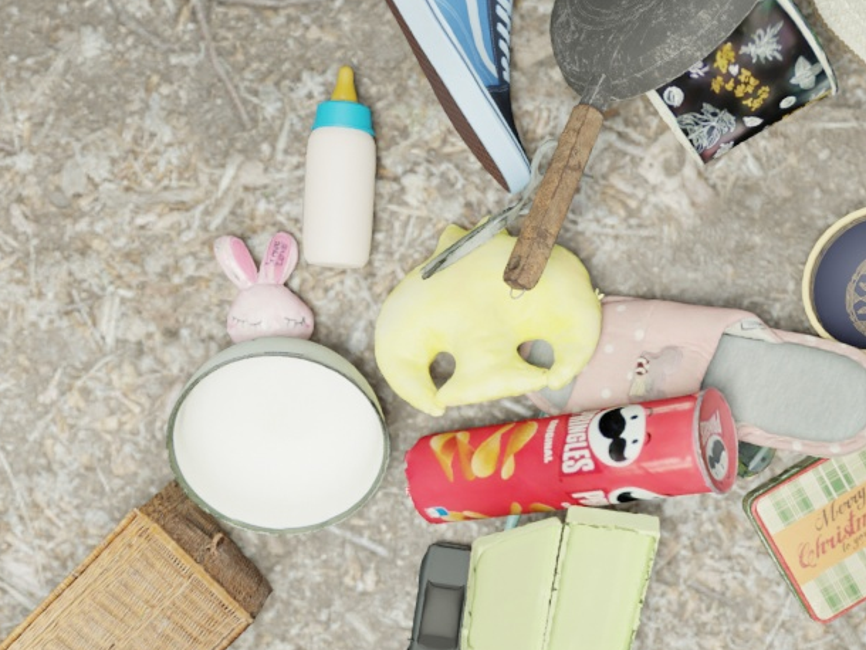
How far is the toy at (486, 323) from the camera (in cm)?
94.6
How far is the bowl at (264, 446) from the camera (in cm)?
93.9
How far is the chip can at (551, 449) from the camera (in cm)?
91.6
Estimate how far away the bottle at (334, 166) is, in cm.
95.5
